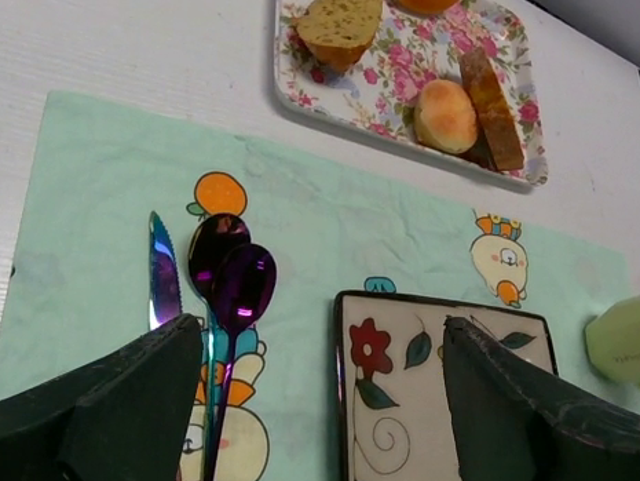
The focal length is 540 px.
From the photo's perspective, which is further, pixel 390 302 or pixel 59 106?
pixel 390 302

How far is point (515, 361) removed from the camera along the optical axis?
0.105m

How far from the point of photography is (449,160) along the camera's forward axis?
18.60 inches

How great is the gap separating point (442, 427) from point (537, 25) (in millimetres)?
505

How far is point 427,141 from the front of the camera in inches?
18.11

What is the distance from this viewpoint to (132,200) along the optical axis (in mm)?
332

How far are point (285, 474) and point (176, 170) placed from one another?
202 millimetres

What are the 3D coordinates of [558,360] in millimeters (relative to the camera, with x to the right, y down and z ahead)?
(214, 108, 472)

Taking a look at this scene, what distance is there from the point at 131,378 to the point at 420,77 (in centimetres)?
45.5

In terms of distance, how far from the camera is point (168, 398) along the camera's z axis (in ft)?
0.389

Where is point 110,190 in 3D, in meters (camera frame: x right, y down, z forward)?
(-0.125, -0.029, 0.328)

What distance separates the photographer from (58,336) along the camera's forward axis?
0.288 meters

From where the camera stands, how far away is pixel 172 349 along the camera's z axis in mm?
122

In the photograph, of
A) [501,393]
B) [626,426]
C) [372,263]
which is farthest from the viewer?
[372,263]

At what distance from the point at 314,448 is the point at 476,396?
24.8 centimetres

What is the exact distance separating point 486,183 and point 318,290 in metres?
0.220

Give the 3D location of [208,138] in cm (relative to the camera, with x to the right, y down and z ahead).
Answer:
(-7.5, -6.9, 37.3)

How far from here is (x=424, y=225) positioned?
444mm

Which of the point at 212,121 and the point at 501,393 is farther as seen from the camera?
the point at 212,121

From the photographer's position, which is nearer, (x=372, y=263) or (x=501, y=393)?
(x=501, y=393)

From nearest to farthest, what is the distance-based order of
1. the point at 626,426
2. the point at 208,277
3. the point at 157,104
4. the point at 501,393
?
1. the point at 626,426
2. the point at 501,393
3. the point at 208,277
4. the point at 157,104

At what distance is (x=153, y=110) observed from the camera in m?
0.360

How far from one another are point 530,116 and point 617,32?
0.283 meters
